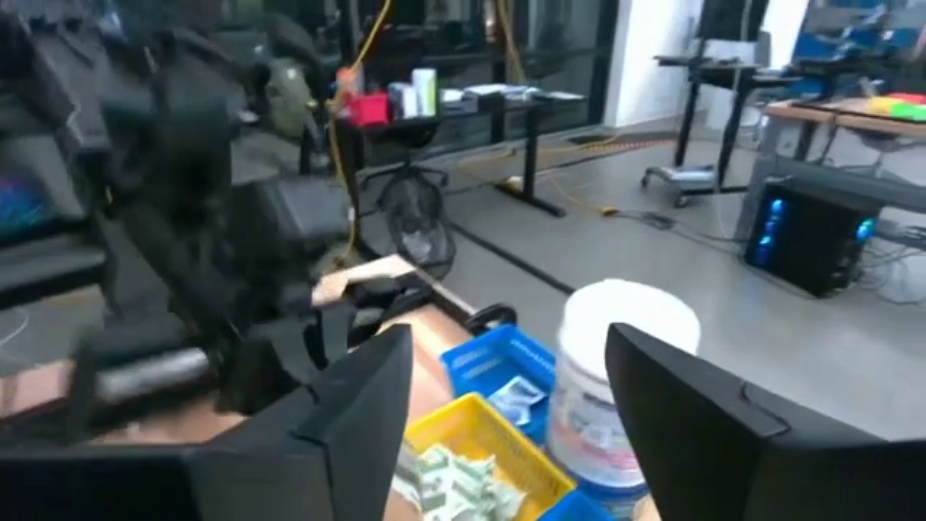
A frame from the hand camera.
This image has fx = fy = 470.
Operator: State the lateral offset of the yellow bin at pixel (463, 471) with respect to the gripper tips. I need it in centimeters. Answer in JSON. Use signs: + is right.
Robot: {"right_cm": -1.9}
Operator: Forward gap along the tool axis between gripper tips and the yellow bin at pixel (463, 471) (centimeters)? Answer in JSON.
Robot: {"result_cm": 25.3}
